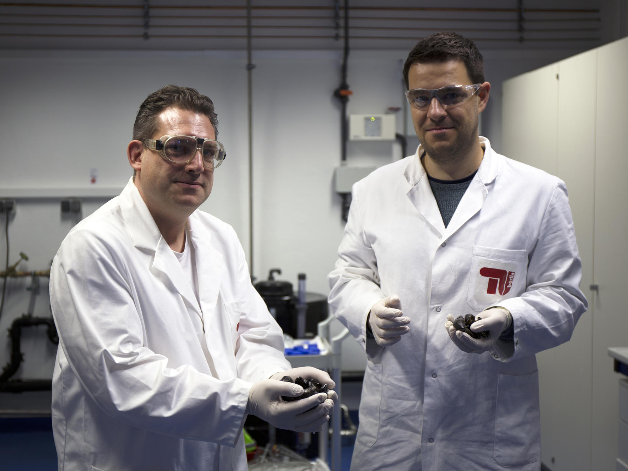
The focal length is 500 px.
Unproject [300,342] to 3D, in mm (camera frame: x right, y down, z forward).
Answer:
(-62, 488, 2296)

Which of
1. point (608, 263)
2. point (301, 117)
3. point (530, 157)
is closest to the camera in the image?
point (608, 263)

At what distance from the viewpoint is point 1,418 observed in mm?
3171

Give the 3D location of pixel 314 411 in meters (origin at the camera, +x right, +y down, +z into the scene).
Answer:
(0.00, 0.34, 0.97)

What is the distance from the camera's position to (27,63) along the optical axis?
3111 mm

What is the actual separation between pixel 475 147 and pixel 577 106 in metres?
1.29

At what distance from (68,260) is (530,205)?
1.12 m

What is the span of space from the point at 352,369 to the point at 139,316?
2545 millimetres

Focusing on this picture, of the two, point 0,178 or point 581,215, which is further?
point 0,178

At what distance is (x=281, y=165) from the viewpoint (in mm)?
3307

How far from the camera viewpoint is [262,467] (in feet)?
7.76

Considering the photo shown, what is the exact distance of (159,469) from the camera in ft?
3.36

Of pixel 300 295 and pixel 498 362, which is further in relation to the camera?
pixel 300 295

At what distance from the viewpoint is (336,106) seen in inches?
130

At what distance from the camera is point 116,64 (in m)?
3.17

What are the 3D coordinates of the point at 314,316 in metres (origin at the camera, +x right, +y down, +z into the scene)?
(0.00, 0.47, 2.91)

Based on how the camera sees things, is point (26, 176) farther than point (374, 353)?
Yes

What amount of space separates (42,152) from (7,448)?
1.79m

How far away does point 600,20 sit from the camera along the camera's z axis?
10.8 feet

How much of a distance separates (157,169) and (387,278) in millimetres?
679

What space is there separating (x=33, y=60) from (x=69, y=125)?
45 centimetres

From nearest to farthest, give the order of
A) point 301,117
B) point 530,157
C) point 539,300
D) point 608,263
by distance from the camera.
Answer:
point 539,300 → point 608,263 → point 530,157 → point 301,117

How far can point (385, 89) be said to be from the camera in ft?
10.9
